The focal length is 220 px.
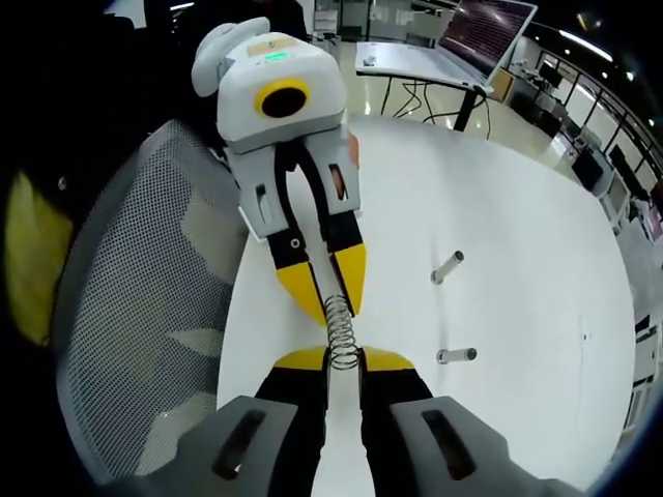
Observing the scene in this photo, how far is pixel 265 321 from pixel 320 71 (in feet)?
0.729

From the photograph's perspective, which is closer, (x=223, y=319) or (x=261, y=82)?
(x=261, y=82)

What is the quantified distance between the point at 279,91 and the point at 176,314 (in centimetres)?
23.1

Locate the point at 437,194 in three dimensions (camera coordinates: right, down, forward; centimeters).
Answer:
(15.1, -9.0, 30.6)

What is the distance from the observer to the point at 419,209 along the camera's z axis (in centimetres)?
29.0

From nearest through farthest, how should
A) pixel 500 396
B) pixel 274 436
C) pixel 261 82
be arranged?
pixel 274 436 → pixel 261 82 → pixel 500 396

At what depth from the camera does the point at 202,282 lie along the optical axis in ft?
0.728

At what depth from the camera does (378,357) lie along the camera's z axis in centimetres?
9.8

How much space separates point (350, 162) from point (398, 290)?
6.00 inches

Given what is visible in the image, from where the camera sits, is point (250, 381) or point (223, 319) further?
point (223, 319)

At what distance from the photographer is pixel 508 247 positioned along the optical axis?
0.866ft

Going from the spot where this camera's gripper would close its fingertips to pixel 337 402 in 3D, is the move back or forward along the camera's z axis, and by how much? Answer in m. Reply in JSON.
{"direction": "forward", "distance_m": 0.053}

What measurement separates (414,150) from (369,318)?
31.0 centimetres

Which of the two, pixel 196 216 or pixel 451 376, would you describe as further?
pixel 196 216

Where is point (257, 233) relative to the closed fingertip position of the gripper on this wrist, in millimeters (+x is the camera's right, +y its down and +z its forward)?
(-55, -74, 5)

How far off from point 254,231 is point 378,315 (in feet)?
0.505

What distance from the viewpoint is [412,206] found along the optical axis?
292 mm

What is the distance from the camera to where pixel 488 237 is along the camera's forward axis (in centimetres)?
27.1

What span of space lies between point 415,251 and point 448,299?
0.071 metres

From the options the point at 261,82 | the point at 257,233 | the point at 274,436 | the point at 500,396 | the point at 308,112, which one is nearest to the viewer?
the point at 274,436

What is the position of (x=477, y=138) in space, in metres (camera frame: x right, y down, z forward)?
(0.337, -0.281, 0.408)

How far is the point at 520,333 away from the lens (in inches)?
7.98

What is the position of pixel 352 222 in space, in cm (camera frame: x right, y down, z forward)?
(0.8, -1.9, 13.8)

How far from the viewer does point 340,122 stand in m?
0.129

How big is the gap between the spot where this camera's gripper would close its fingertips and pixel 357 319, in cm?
9.6

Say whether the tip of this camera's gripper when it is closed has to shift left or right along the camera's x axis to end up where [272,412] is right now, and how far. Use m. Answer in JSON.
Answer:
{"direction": "left", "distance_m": 0.024}

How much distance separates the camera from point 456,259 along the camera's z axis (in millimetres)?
190
